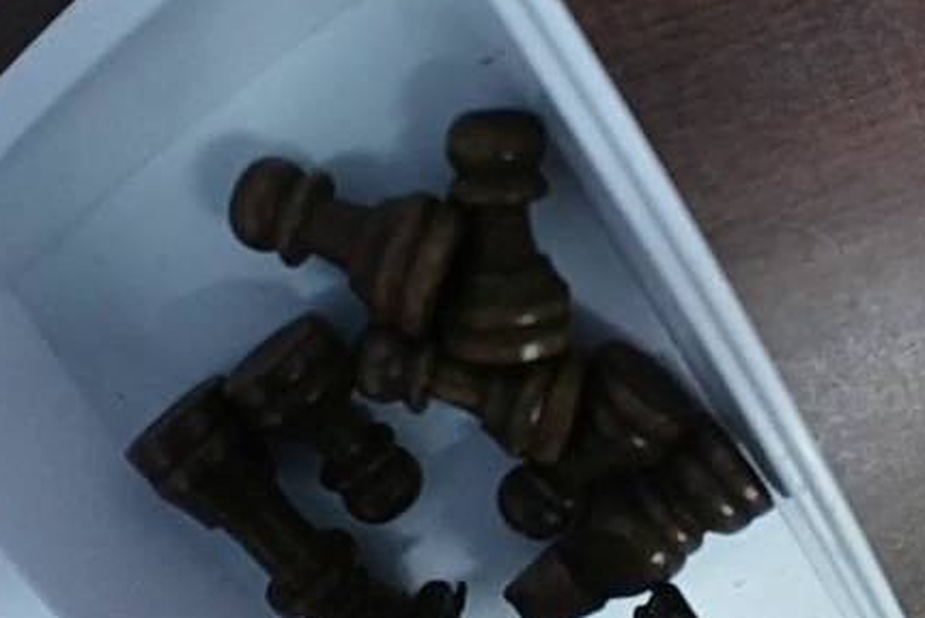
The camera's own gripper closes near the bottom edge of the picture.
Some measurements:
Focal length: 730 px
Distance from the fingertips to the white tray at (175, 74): 0.084 m.
